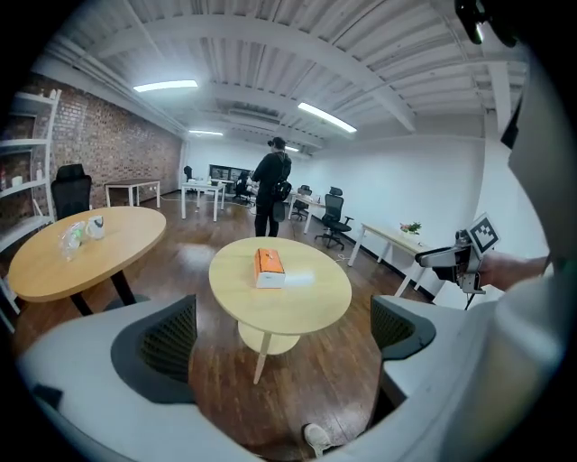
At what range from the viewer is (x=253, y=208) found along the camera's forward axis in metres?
4.48

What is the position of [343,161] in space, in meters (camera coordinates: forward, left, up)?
(3.546, -1.623, 1.963)

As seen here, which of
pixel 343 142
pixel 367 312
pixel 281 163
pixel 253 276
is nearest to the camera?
pixel 253 276

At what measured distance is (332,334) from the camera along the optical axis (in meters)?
0.94

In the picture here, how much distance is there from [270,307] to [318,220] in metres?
4.66

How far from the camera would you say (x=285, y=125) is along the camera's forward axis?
3915mm

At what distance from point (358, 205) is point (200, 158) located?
6.05 m

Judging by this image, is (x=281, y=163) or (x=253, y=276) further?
(x=281, y=163)

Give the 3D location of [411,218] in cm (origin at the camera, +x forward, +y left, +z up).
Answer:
(190.3, -216.9, 19.0)

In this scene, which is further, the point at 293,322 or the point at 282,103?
the point at 282,103

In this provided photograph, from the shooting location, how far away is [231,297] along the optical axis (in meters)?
0.36

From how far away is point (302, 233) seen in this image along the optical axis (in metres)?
3.23

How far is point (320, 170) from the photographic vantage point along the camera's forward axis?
15.438ft

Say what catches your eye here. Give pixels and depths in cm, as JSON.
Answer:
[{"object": "orange box", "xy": [268, 266], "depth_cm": 42.0}]

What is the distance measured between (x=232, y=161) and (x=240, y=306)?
19.969 ft

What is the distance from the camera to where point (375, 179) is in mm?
2609

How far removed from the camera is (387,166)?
230.7cm

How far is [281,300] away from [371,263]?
2619 mm
